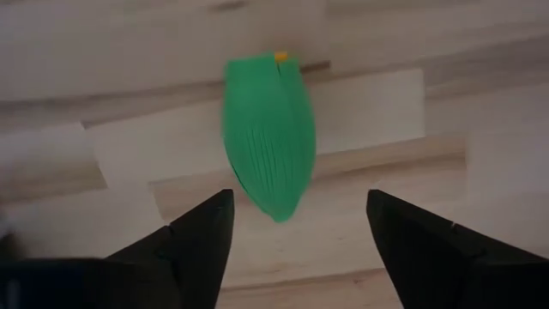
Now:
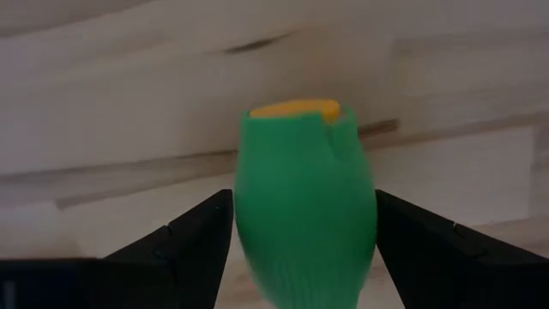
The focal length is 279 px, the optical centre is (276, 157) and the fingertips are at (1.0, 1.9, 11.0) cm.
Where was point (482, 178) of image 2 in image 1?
[389, 107]
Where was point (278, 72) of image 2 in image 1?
[249, 26]
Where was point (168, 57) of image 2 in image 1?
[173, 13]
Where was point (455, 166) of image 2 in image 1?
[370, 97]
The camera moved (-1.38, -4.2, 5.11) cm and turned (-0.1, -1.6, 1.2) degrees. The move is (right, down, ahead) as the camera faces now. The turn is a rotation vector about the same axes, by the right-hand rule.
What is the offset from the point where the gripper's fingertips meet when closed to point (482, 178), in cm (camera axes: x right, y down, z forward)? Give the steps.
In image 1: (389, 107)
Lens distortion: small
Without the rotation = (389, 107) rotated by (0.1, 1.6, -1.2) degrees = (397, 103)
Shift in x = 397 − 482 = -85 px
Pixels from centre = 397 − 276 = 121 px
Depth = (focal length × move right − pixels from centre × move ahead) ÷ shift = (279 × (-1.38) − 121 × 5.11) ÷ (-85) = (-385.02 − 618.31) ÷ (-85) = -1003.33 ÷ (-85) = 11.8 cm
Right of the camera = (x − centre x) × depth ÷ focal length = (482 − 276) × 11.8 ÷ 279 = 8.7 cm
Down from the camera = (y − centre y) × depth ÷ focal length = (178 − 157) × 11.8 ÷ 279 = 0.9 cm
From the fingertips = (right, down, depth) − fingertips = (8.7, 0.9, 11.8) − (1.0, 1.9, 11.0) = (7.7, -1.0, 0.8) cm
Would closing now pinch that exact spot? no
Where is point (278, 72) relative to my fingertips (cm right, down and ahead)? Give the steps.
In image 1: (249, 26)
Lens distortion: small
Without the rotation = (249, 26) rotated by (0.1, 1.6, -1.2) degrees = (254, 26)
Shift in y = 26 − 72 = -46 px
Pixels from centre = 26 − 157 = -131 px
Depth = (focal length × move down − pixels from centre × move ahead) ÷ shift = (279 × (-4.2) − (-131) × 5.11) ÷ (-46) = (-1171.8 − (-669.41)) ÷ (-46) = -502.39 ÷ (-46) = 10.9 cm
Right of the camera = (x − centre x) × depth ÷ focal length = (278 − 276) × 10.9 ÷ 279 = 0.1 cm
Down from the camera = (y − centre y) × depth ÷ focal length = (72 − 157) × 10.9 ÷ 279 = -3.3 cm
From the fingertips = (right, down, depth) − fingertips = (0.1, -3.3, 10.9) − (1.0, 1.9, 11.0) = (-0.9, -5.2, -0.1) cm
Would closing now pinch that exact spot? no
